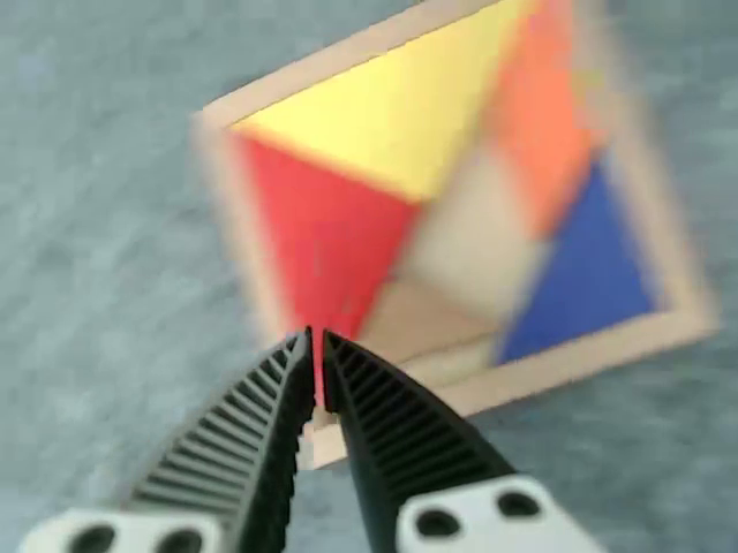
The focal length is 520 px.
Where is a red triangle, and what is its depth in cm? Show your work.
Position in the image: (337, 229)
Opposite edges: (278, 269), (410, 227)
Apparent span = sqrt((410 - 278)**2 + (269 - 227)**2) = 139 px
Real span ~ 4.3 cm
Distance from the camera = focal length * real span / apparent span = 520 * 4.3 / 139 = 16.1 cm
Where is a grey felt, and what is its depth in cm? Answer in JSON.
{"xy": [127, 319], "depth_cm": 18.3}
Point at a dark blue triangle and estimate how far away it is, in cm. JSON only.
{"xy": [590, 288], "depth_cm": 14.7}
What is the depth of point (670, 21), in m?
0.152
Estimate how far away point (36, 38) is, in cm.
19.9
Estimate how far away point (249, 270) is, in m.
0.167
